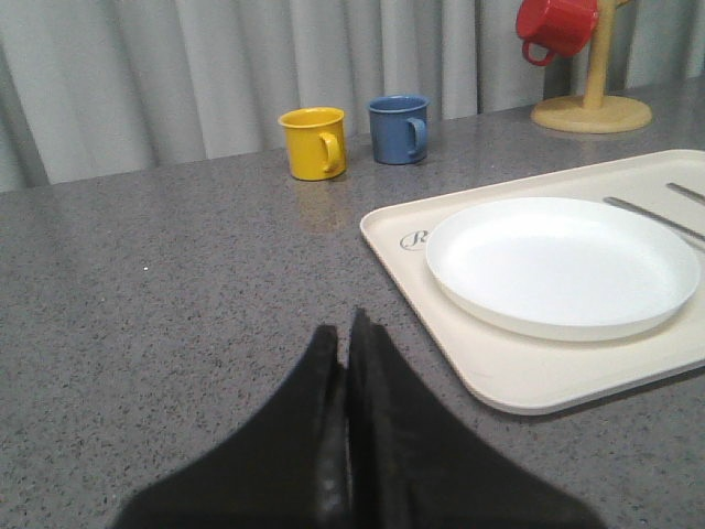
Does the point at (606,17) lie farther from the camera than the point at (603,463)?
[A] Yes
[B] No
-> A
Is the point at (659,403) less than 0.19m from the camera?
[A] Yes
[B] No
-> B
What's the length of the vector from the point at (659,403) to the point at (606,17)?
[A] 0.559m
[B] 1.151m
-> A
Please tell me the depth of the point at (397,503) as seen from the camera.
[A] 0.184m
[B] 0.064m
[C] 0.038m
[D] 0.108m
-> B
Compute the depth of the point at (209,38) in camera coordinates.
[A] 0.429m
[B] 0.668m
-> B
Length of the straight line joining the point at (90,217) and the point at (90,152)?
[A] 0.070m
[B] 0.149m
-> B
